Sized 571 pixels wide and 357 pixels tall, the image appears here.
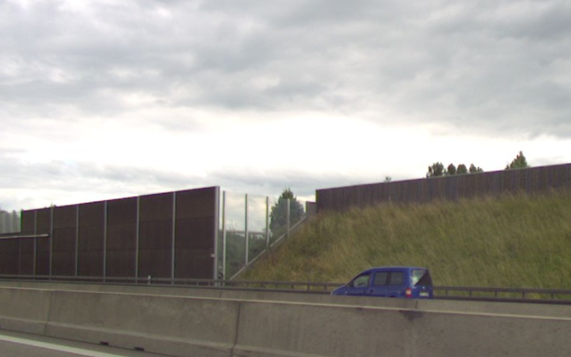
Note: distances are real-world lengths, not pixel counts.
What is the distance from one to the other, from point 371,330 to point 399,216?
126ft

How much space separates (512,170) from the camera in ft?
162

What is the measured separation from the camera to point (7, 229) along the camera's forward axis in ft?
239

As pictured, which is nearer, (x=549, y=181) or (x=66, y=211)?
(x=549, y=181)

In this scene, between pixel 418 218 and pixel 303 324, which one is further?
pixel 418 218

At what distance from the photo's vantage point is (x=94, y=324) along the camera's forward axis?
12.4 m

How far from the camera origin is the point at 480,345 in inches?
254

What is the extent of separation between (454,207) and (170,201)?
2025cm

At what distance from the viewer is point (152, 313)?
36.3 ft

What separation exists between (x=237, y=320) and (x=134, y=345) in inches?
99.6

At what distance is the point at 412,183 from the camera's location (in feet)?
156

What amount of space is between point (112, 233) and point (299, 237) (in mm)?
15285

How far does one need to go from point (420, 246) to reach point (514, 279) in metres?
8.42

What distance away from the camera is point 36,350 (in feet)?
39.0

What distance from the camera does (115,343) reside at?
1165cm

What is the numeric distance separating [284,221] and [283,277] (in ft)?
48.2

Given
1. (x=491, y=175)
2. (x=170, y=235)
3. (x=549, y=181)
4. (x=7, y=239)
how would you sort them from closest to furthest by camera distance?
1. (x=549, y=181)
2. (x=491, y=175)
3. (x=170, y=235)
4. (x=7, y=239)

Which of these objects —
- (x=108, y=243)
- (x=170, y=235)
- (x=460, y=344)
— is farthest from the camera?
(x=108, y=243)

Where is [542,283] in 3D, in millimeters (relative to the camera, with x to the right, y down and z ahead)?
(12592, 4937, 31773)

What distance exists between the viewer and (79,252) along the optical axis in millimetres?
59949

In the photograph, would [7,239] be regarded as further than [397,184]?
Yes

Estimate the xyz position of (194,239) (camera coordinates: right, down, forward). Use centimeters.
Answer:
(-610, 410, 4719)

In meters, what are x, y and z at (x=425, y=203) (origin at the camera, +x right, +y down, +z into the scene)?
(9.77, 1.69, 46.51)
